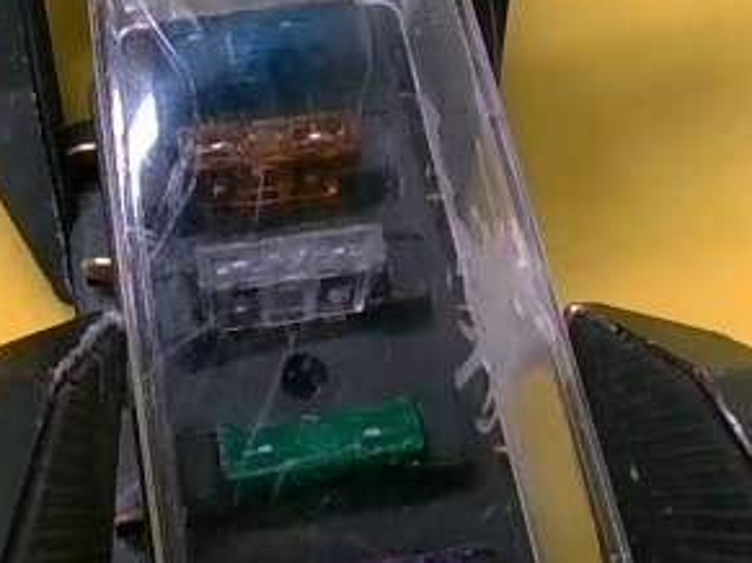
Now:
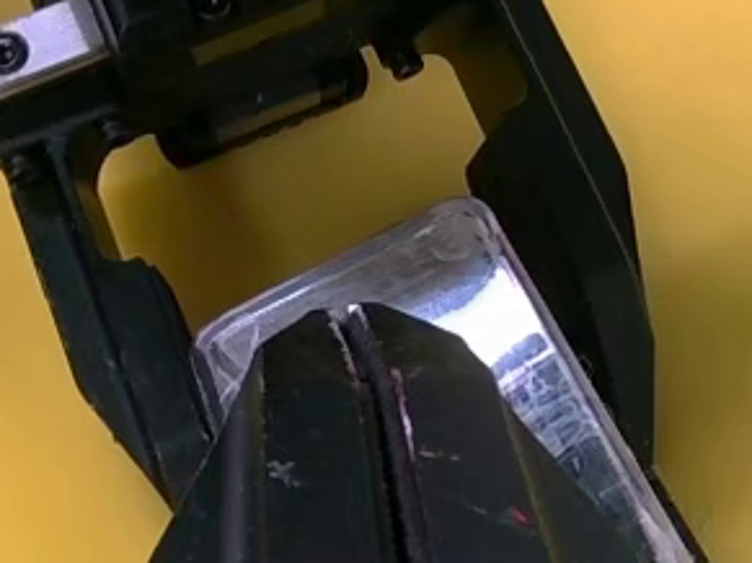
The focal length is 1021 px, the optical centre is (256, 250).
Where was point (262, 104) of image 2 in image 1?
out of view
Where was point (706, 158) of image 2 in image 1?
out of view
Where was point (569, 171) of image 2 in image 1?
out of view
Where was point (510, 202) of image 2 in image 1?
out of view
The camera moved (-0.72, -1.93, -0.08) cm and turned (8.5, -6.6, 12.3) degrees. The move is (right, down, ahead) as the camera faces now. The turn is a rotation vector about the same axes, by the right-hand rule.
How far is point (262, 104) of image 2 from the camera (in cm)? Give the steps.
Same point in image 1: out of view, so can't triangulate
Depth by eye ≈ 16.1 cm
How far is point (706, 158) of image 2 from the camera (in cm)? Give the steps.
Same point in image 1: out of view, so can't triangulate
Depth by eye ≈ 16.1 cm
